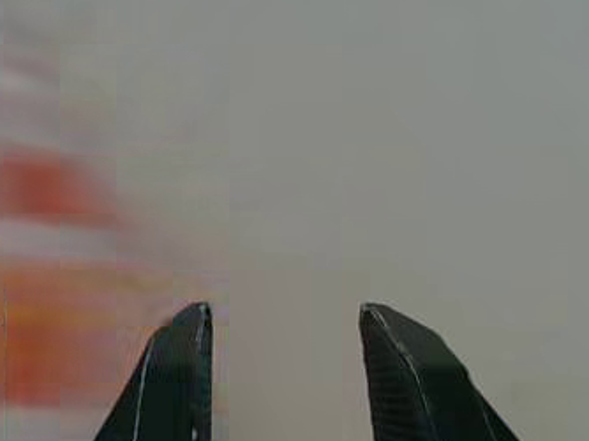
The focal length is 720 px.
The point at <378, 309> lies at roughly 10.1 centimetres from the camera.
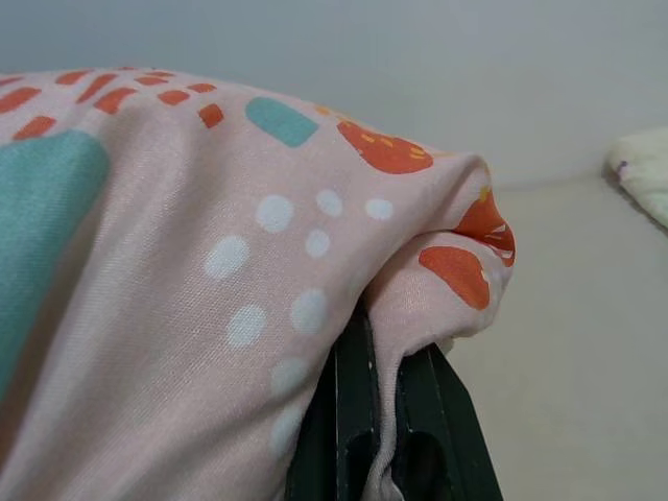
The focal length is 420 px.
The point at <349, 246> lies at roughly 7.5 centimetres from the camera.
